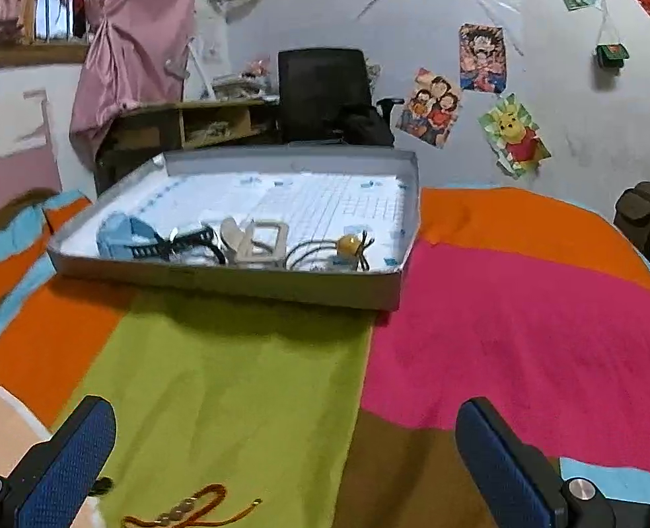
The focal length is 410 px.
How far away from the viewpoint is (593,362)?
25.0 centimetres

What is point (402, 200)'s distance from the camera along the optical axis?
410mm

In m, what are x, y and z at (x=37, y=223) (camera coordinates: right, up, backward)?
(-0.721, 0.112, -0.840)

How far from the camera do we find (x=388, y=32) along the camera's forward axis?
1.858 metres

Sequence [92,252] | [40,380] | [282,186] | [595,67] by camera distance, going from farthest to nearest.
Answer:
1. [595,67]
2. [282,186]
3. [92,252]
4. [40,380]

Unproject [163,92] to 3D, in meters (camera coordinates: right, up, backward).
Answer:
(-0.663, 0.735, -1.513)

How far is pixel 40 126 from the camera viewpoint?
0.965m

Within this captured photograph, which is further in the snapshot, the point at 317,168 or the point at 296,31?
the point at 296,31

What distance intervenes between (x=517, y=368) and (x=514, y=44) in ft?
6.793

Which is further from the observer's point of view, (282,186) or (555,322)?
(282,186)

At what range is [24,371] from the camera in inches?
10.18

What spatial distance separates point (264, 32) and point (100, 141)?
4.307 feet

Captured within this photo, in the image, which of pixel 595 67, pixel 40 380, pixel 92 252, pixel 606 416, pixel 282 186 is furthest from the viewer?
pixel 595 67

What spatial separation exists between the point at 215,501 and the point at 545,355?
0.799 feet

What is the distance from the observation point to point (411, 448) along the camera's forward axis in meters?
0.223

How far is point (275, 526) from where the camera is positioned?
0.194 metres

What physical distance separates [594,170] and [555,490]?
2324mm

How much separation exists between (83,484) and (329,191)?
1.278ft

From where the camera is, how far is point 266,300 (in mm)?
306

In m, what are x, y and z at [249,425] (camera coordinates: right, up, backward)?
(-0.048, -0.105, -0.247)

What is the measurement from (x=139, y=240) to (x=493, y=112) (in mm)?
2010

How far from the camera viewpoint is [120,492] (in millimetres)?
194

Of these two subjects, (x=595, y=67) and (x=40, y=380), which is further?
(x=595, y=67)
